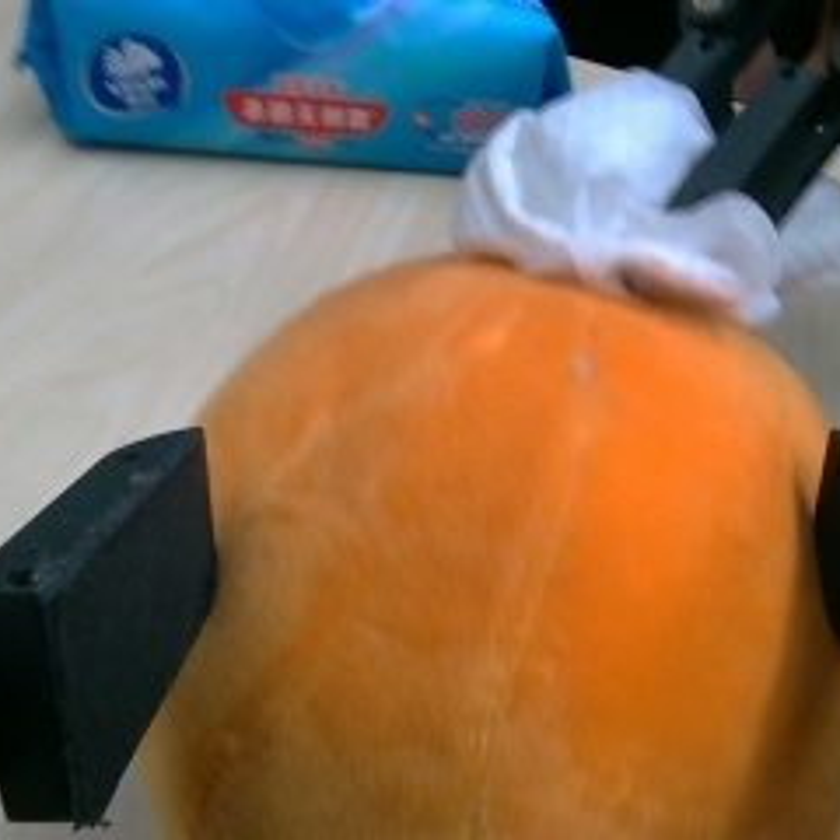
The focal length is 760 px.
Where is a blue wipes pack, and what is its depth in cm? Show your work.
Pixel: (358, 82)
Edge pixels: (43, 85), (568, 85)
Size in pixels = 568 - 43 = 525 px
Real size ≈ 19.7 cm
Distance = focal length * real size / size in pixels = 760 * 19.7 / 525 = 28.5 cm
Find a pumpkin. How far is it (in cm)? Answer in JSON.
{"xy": [519, 652], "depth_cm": 7.8}
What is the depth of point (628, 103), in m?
0.126
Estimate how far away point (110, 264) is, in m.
0.252
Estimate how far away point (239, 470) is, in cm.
10.0
